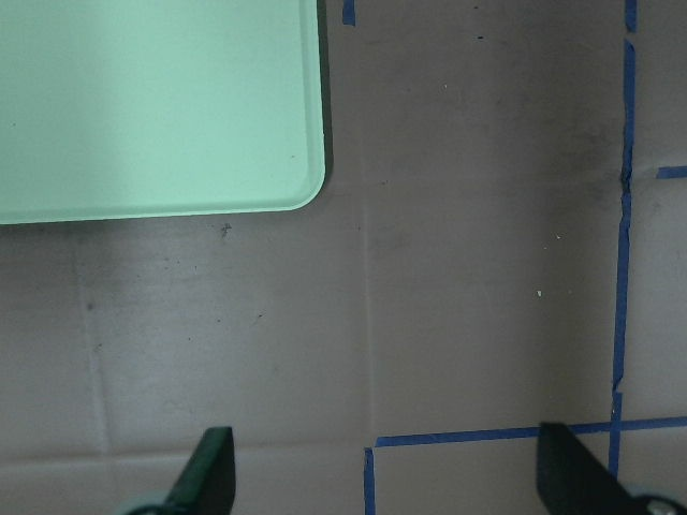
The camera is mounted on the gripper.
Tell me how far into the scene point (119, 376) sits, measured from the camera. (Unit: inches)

17.7in.

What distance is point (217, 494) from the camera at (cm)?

About 12.7cm.

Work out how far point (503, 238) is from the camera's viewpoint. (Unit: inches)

It's about 17.4in away.

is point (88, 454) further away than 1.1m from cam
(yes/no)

No

